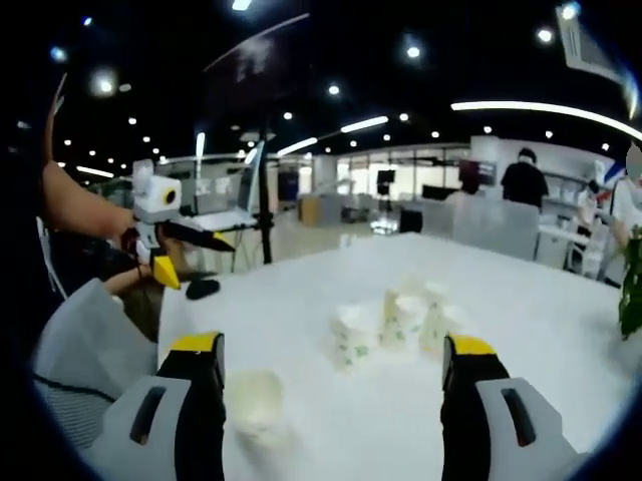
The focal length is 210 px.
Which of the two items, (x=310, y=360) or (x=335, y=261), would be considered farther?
(x=335, y=261)

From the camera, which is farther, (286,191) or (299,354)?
(286,191)

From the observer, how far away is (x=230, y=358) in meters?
0.269

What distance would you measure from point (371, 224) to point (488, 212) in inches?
173.66

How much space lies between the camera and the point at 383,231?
4786 mm

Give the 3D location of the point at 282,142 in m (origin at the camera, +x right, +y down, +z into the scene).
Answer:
(-1.358, -2.831, 5.360)

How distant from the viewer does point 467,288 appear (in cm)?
48.3

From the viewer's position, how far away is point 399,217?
4.919 metres

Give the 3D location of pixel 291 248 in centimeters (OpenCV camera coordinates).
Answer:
(-71.0, 7.1, 378.0)

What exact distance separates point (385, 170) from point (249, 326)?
4745 millimetres

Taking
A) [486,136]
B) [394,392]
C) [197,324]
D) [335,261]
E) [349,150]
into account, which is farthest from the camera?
[349,150]

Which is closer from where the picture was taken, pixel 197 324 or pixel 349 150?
pixel 197 324

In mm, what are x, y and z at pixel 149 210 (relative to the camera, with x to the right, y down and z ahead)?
(-272, -50, 231)

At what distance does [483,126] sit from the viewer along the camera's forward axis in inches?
128.48

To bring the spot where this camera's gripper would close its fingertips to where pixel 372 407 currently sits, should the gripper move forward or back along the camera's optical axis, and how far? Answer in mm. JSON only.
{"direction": "forward", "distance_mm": 70}

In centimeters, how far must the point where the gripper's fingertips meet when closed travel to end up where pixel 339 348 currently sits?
16.0

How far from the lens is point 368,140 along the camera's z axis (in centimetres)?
530.2

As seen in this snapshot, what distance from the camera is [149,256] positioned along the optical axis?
0.210 m

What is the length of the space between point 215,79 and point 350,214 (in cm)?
501.9

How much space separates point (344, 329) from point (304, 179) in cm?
571.9

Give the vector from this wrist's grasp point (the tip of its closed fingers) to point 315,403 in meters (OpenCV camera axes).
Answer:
(-0.030, 0.139, 0.078)

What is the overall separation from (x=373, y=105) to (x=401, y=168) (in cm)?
223.9

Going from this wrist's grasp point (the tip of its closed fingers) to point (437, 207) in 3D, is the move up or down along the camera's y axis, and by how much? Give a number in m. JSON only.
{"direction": "up", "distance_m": 0.413}

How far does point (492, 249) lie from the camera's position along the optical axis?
824 mm

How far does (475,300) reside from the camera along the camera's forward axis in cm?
42.1

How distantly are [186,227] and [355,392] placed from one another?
36.8 centimetres

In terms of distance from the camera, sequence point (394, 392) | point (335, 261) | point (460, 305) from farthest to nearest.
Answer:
point (335, 261)
point (460, 305)
point (394, 392)
